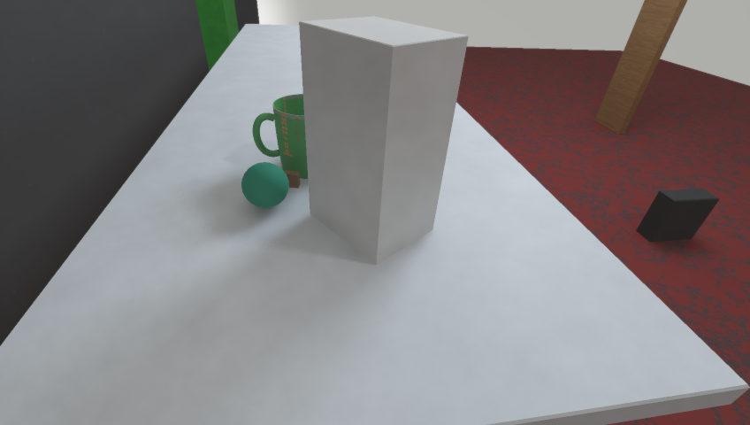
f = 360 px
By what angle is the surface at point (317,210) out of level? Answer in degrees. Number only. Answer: 90
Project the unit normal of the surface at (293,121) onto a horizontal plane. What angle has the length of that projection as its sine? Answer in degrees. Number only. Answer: 90
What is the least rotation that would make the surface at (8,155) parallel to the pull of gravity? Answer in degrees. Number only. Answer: 0
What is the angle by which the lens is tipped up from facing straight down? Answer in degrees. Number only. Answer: 55
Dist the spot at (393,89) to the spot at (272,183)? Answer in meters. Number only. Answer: 0.208
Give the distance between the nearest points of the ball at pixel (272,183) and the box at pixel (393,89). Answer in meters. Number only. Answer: 0.031
